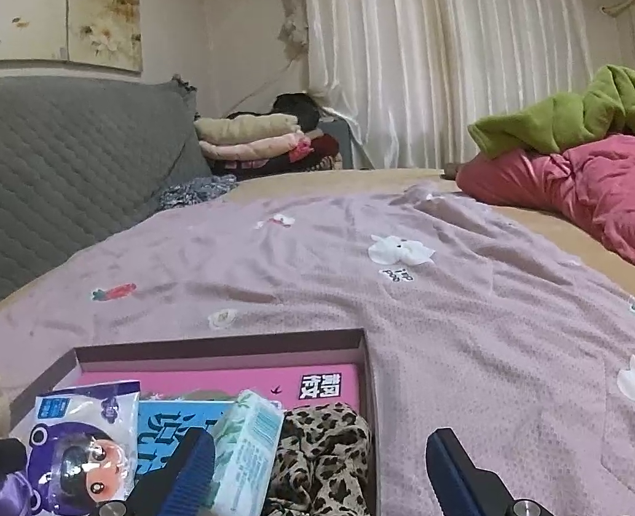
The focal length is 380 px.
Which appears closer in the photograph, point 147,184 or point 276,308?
point 276,308

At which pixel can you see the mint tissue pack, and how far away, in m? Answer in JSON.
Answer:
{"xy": [244, 465], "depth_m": 0.124}

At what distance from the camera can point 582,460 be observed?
6.42 inches

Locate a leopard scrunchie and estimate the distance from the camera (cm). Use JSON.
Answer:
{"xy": [318, 497], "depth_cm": 12.8}

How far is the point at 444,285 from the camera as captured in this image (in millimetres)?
418

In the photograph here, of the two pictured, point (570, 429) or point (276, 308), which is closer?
point (570, 429)

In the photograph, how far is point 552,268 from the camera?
1.402ft

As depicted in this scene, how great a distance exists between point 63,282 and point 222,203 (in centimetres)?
52.6

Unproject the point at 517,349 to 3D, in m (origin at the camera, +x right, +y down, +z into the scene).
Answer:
(0.170, 0.071, 0.284)

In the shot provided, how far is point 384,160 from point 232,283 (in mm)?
2453

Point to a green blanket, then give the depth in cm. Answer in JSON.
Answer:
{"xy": [587, 115], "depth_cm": 73.2}

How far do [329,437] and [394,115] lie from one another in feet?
9.033

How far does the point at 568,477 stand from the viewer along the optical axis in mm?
155

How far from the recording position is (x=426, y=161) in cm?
268.9

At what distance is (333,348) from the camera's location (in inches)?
12.12

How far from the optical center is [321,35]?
244.4 cm

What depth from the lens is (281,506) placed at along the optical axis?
0.417 feet

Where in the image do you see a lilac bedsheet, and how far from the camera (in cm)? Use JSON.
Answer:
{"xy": [514, 344], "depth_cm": 29.2}

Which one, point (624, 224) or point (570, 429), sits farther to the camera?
point (624, 224)

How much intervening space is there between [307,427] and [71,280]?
0.627m

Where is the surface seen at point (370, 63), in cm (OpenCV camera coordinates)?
(36.5, -142.9, 248.5)
